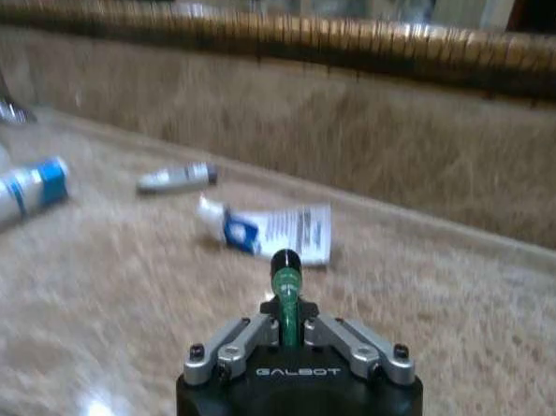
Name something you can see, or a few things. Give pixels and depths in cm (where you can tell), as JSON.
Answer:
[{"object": "small grey tube", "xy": [177, 178], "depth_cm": 42.8}, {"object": "blue band", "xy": [20, 193]}, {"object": "white-blue packet", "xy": [279, 233], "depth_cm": 34.2}]

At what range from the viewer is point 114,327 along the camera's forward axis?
24.7cm

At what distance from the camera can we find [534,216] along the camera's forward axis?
1.223ft

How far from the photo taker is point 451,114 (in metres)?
0.377

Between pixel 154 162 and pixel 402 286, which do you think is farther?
pixel 154 162

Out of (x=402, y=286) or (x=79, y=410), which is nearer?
(x=79, y=410)

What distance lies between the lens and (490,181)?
0.380 metres

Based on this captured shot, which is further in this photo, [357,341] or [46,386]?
[46,386]

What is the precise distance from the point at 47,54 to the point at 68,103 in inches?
3.22

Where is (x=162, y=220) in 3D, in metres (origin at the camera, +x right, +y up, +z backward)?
(-0.143, -0.011, -0.374)

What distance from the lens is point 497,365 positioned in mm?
246

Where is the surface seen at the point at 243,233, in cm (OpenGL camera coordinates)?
(-3.8, -2.1, -33.9)

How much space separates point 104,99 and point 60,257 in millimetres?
367

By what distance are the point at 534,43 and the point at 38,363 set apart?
19.64 inches

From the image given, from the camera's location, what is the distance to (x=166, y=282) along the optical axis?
29.0 centimetres

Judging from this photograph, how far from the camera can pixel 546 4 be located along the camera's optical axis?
45.02 inches

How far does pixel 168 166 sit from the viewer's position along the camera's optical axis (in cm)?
49.7

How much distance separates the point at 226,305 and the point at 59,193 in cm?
26.6
